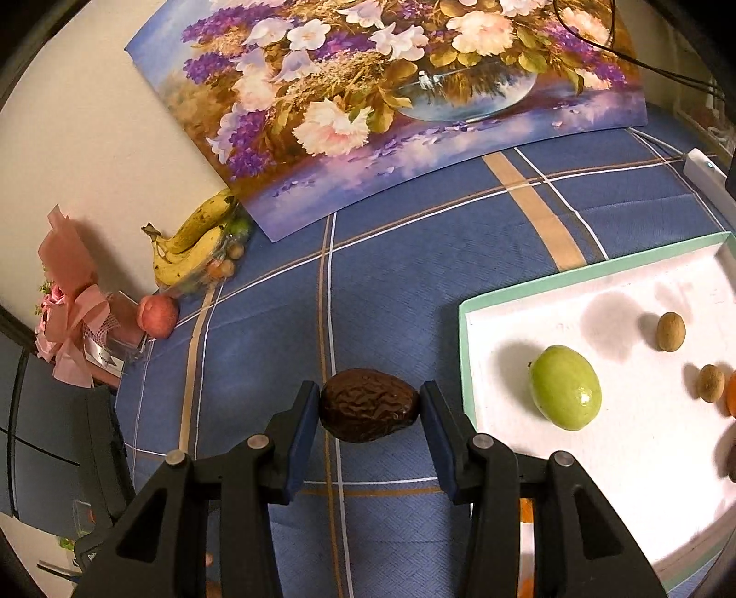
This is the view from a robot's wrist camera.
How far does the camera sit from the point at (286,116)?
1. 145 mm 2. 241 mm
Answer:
2. 241 mm
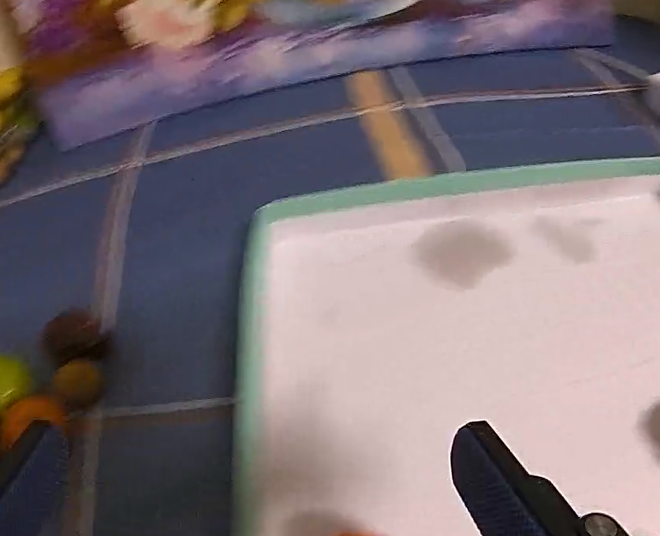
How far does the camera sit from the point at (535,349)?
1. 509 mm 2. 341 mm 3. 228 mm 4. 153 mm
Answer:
3. 228 mm
